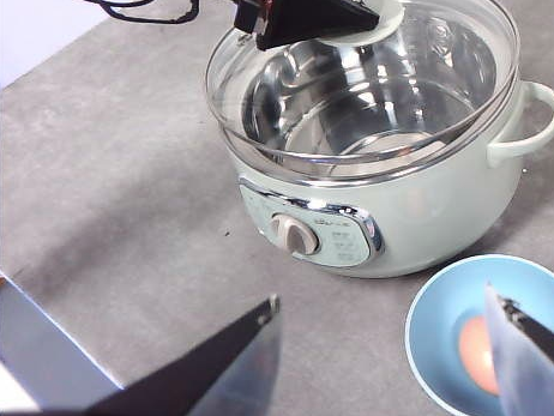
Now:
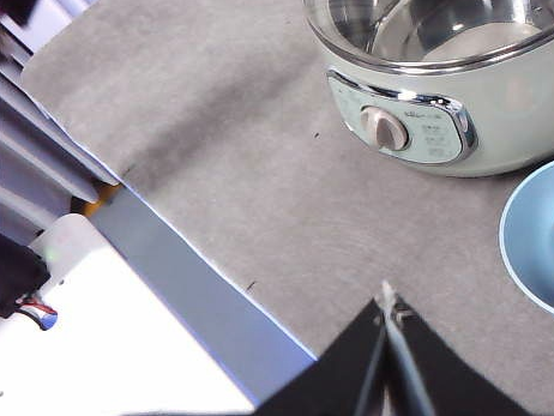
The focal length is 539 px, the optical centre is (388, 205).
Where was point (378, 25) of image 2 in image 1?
[288, 135]
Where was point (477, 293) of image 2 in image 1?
[386, 394]
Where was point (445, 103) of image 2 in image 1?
[353, 212]
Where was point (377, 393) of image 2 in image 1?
on the gripper
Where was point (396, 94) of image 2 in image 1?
[306, 203]
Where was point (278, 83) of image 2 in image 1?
[189, 181]
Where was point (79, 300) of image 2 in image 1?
out of view
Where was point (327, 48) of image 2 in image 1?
[238, 158]
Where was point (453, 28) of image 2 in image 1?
[360, 137]
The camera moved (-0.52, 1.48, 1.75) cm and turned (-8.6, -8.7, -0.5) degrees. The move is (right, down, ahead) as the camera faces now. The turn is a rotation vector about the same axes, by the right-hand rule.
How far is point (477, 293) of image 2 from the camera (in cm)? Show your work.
Same point in image 1: (386, 394)
Lens distortion: small
Without the rotation = (386, 394) rotated by (8.6, 8.7, 0.5) degrees = (466, 309)
Disparity in y = 309 - 293 = 16 px
Pixels from centre = 309 - 205 = 104 px
Depth = (focal length · move down - pixels from centre · move ahead) / disparity = (539 · 1.48 - 104 · 1.75) / 16 = (797.72 - 182) / 16 = 615.72 / 16 = 38.5 cm
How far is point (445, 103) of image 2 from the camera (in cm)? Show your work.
Same point in image 1: (353, 212)
Lens distortion: small
Without the rotation = (353, 212) rotated by (8.6, 8.7, 0.5) degrees = (436, 130)
Disparity in y = 130 - 103 = 27 px
Pixels from centre = 130 - 205 = -75 px
Depth = (focal length · move down - pixels from centre · move ahead) / disparity = (539 · 1.48 - (-75) · 1.75) / 27 = (797.72 - (-131.25)) / 27 = 928.97 / 27 = 34.4 cm
